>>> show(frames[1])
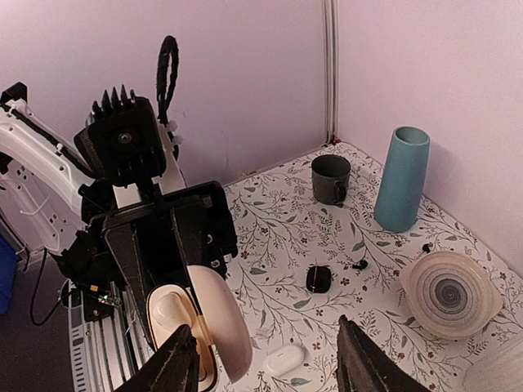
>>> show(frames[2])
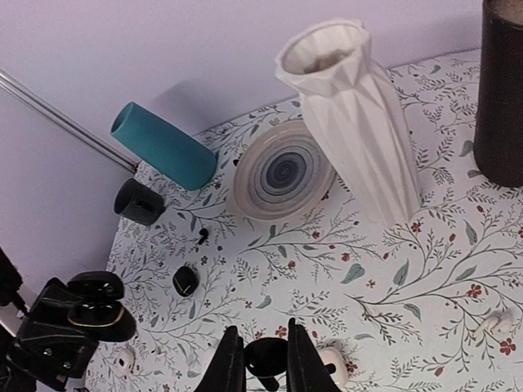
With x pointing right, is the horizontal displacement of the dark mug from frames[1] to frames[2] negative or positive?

negative

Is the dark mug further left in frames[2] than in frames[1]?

yes

